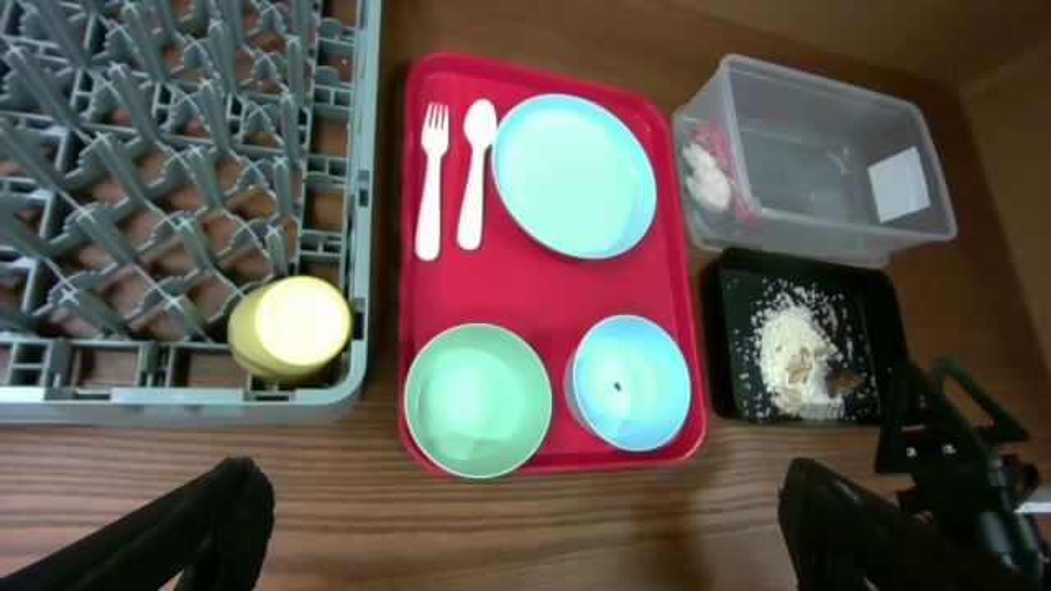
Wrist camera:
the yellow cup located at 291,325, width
75 millimeters.
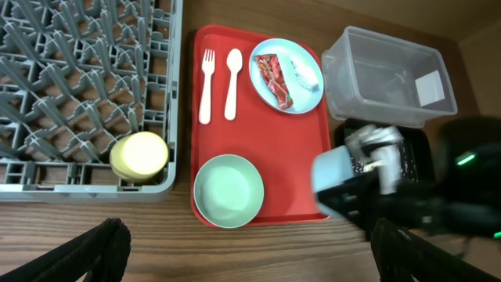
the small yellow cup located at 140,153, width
78 millimeters.
